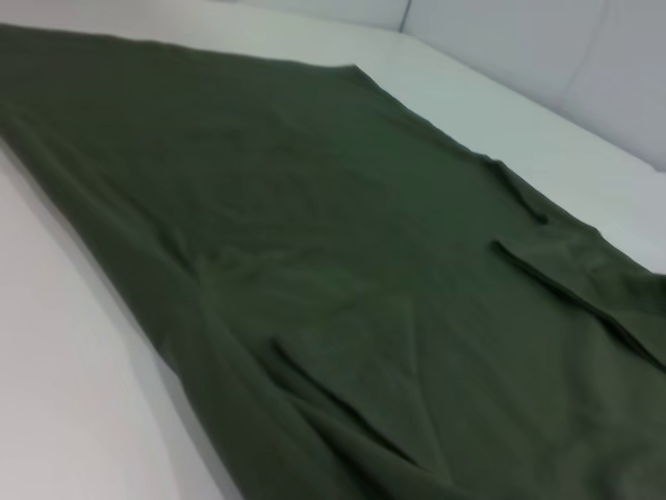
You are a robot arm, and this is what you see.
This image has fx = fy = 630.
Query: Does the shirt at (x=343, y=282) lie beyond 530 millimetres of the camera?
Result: no
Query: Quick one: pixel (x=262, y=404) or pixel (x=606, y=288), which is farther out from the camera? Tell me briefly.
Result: That would be pixel (x=606, y=288).
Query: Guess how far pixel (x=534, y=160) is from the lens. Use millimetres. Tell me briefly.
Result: Roughly 761 millimetres from the viewpoint.
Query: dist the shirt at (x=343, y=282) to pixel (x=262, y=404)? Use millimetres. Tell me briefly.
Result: approx 129 millimetres
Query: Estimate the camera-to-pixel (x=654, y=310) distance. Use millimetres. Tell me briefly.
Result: Roughly 468 millimetres from the viewpoint.
